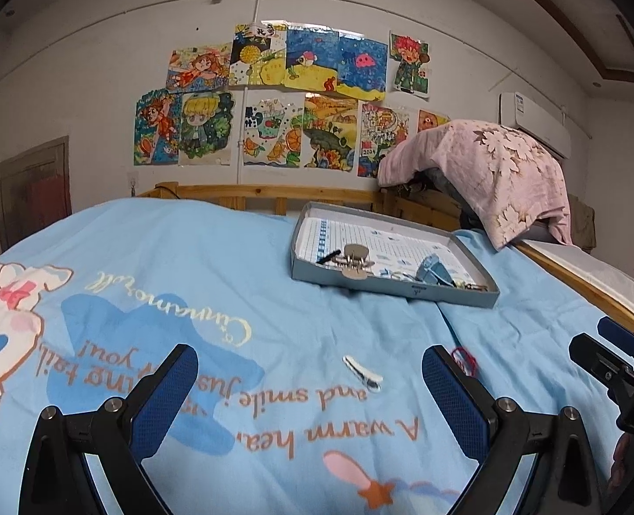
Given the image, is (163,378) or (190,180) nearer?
(163,378)

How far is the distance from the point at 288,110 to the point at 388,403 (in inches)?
48.08

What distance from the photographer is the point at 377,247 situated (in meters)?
0.505

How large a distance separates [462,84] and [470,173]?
102.6 cm

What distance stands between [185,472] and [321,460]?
0.300 feet

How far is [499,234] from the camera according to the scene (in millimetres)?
516

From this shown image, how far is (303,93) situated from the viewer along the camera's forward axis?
1.086 meters

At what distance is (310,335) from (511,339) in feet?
0.881

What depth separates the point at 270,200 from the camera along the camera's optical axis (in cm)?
120.6

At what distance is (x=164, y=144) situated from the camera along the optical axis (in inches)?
41.12

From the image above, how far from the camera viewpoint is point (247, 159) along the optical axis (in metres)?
1.155

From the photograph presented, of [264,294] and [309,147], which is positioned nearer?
[264,294]

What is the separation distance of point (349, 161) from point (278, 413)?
1.222 meters

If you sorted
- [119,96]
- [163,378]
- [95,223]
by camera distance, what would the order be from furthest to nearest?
[119,96]
[95,223]
[163,378]

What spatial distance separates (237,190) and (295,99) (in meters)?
0.502

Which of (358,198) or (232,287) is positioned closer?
(232,287)

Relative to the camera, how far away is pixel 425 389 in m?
0.220

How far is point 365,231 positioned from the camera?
1.821 feet

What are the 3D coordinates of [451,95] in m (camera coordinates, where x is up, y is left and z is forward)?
(0.916, -0.757, 1.182)

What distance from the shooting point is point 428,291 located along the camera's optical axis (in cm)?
37.4

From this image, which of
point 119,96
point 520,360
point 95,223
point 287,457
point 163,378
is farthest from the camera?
point 119,96

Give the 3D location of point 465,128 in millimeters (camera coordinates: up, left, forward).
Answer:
(399, -455, 670)

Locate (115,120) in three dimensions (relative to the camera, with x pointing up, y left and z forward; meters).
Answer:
(0.699, 0.988, 0.933)
